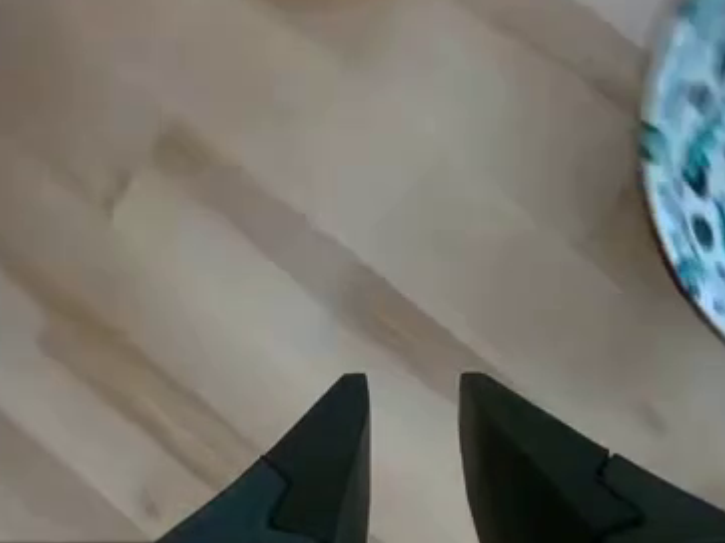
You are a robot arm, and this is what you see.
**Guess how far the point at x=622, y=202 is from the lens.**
about 7.7 in

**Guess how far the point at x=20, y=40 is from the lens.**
about 9.1 in

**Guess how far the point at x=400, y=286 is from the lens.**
about 8.3 in

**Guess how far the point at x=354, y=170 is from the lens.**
about 8.3 in

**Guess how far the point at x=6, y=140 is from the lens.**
about 9.3 in

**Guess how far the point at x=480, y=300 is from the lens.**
about 8.2 in

